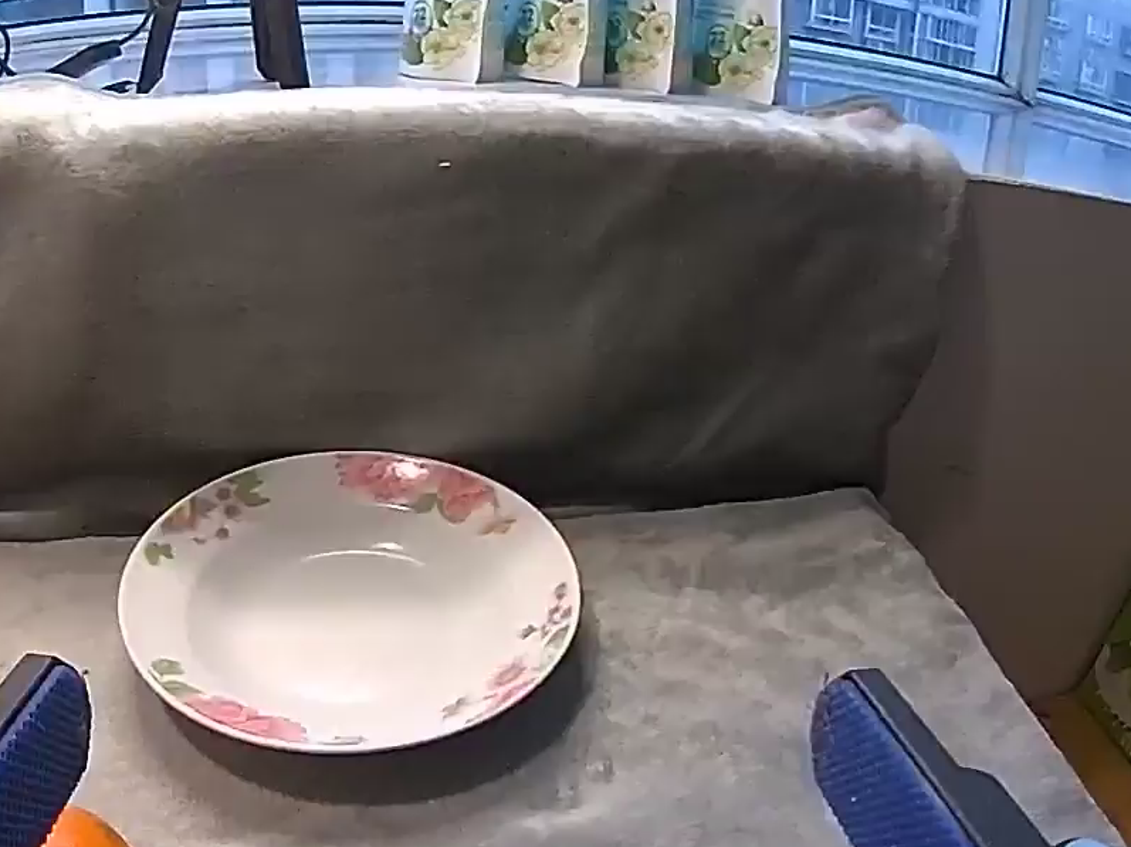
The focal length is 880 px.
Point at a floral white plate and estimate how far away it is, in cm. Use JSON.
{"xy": [362, 599], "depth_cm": 36.6}
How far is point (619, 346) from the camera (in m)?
0.397
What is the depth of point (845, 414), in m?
0.423
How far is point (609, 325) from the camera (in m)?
0.392
